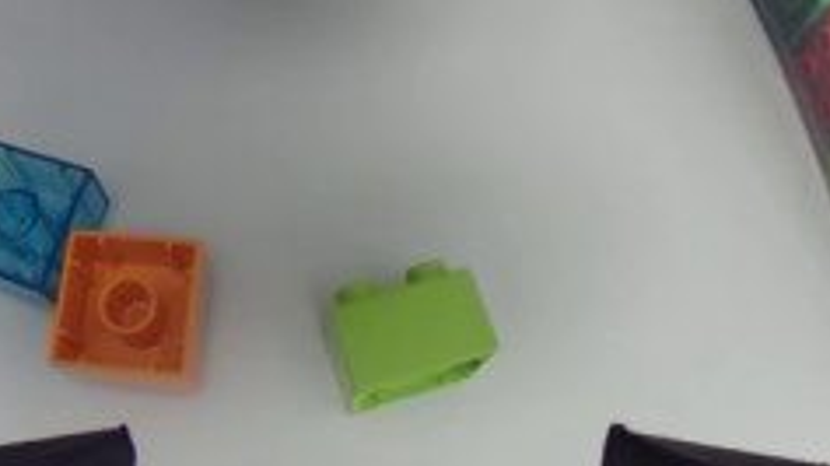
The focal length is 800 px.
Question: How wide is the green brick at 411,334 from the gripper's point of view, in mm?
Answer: 23 mm

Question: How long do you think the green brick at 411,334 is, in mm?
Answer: 34 mm

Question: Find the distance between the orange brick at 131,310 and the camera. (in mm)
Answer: 178 mm

